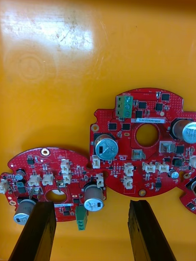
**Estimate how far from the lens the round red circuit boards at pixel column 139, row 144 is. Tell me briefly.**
It's about 13.5 cm away.

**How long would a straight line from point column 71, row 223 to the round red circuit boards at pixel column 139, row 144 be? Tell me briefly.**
It comes to 11.4 cm.

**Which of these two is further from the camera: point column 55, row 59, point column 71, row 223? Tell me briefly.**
It would be point column 71, row 223.

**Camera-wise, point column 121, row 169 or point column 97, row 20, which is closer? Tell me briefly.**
point column 97, row 20

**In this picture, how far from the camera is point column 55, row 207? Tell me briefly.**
That's 15.8 cm.

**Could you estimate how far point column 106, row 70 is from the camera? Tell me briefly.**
I'd estimate 12.5 cm.

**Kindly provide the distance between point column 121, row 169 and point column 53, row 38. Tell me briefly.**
About 11.3 cm apart.

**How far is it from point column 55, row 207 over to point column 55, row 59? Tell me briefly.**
Approximately 13.2 cm.

